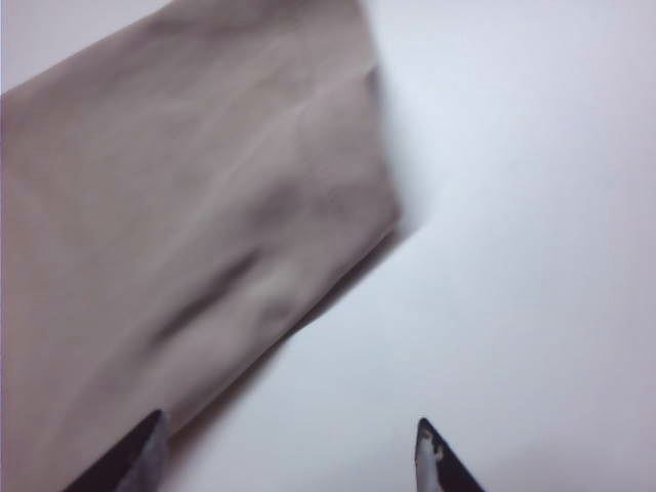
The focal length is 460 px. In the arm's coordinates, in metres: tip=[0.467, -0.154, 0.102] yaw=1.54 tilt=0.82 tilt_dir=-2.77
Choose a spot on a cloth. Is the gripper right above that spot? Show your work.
Cloth: at (186, 227)
Going straight down, the gripper lands at: (382, 392)
Gap right in the image ≈ -0.080 m
Gap up in the image ≈ 0.060 m
Image right, in the arm's axes = (cos(yaw), sin(yaw)) = (cos(1.54), sin(1.54)) = (0.031, 1.000)
Image up, in the arm's axes = (-sin(yaw), cos(yaw)) = (-1.000, 0.031)
Move = gap right × image right + gap up × image up = -0.080 × (0.031, 1.000) + 0.060 × (-1.000, 0.031) = (-0.062, -0.078) m
New position = tip + move = (0.467, -0.154) + (-0.062, -0.078) = (0.405, -0.232) m
Length of the move = √((-0.062)² + (-0.078)²) = 0.100 m
Lined up (within 0.02 m)? 0.100 ≥ 0.02, so no
